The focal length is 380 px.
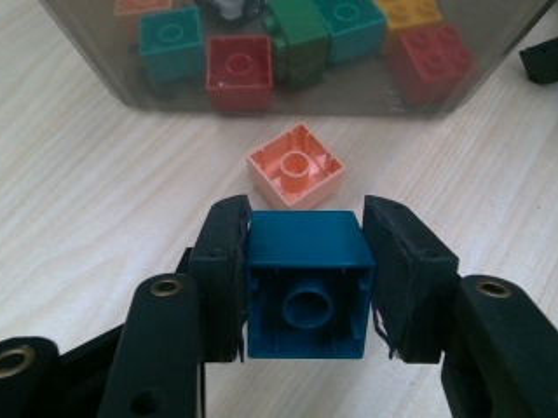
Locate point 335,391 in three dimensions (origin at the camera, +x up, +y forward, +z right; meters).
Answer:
(-0.073, 0.151, 0.023)

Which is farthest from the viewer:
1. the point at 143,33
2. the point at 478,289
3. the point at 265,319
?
the point at 143,33

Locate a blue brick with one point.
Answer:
(306, 291)

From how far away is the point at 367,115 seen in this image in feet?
0.670

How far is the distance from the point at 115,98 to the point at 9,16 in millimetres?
108

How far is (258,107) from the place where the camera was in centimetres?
19.5

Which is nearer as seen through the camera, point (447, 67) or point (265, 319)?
point (265, 319)

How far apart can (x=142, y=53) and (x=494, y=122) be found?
0.591 ft

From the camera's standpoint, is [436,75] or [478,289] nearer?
[478,289]

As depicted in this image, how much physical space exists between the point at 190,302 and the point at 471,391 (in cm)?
5.2

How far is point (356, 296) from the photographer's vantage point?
97 mm

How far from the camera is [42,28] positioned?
23.8 centimetres

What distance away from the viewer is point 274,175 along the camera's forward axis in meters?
0.173

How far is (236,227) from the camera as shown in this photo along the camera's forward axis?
0.090m

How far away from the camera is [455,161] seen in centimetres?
19.3

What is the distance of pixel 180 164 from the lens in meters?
0.195

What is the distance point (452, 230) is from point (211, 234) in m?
0.133

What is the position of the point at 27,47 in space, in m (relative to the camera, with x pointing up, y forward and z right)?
(0.100, 0.231, -0.156)
